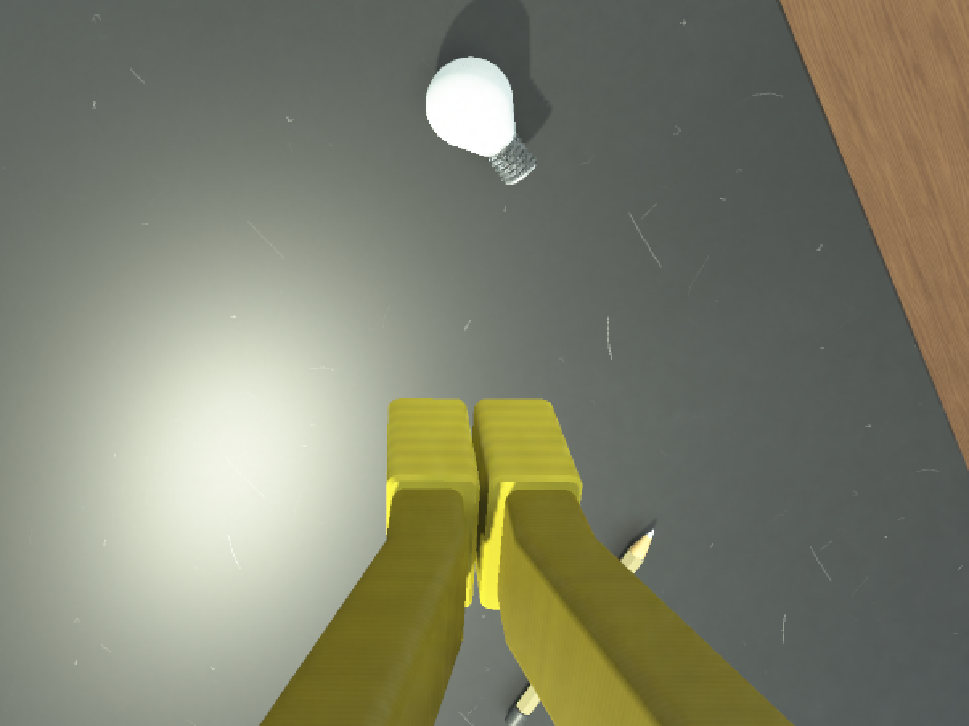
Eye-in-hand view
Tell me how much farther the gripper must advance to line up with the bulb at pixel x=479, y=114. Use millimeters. 161 millimeters
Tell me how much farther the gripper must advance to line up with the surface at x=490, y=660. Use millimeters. 188 millimeters
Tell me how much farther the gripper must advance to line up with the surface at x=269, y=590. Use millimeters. 186 millimeters
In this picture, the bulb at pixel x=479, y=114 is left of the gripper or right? right
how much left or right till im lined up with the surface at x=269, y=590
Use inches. left: 2.8 inches
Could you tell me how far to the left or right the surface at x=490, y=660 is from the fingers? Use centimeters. right: 4.2 centimeters
